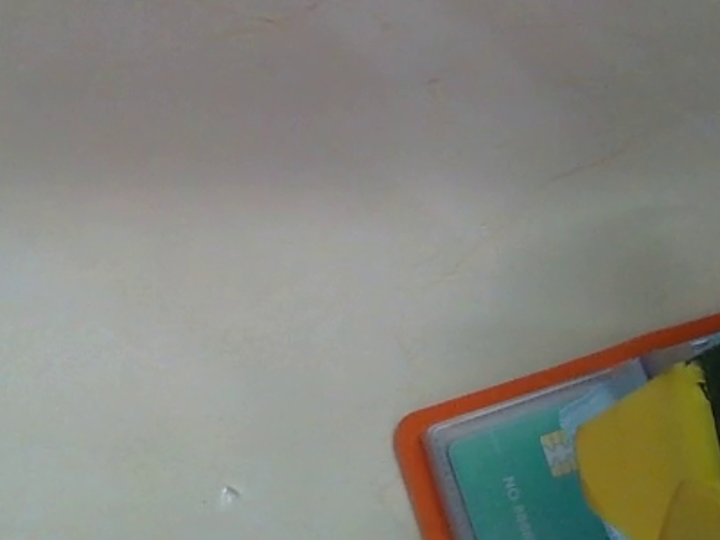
the surface at column 658, row 241 depth from viewpoint	209 mm.
the surface at column 4, row 97 observed depth	193 mm.
depth order the surface at column 607, row 203 vs the surface at column 11, row 386 - farther	The surface at column 607, row 203.
sensor-to-surface at column 110, row 81 distance	197 mm.
camera-to-surface at column 417, row 40 distance	211 mm.
lens-to-surface at column 35, row 332 distance	183 mm.
est. distance the surface at column 35, row 332 to the surface at column 658, row 241	176 mm.
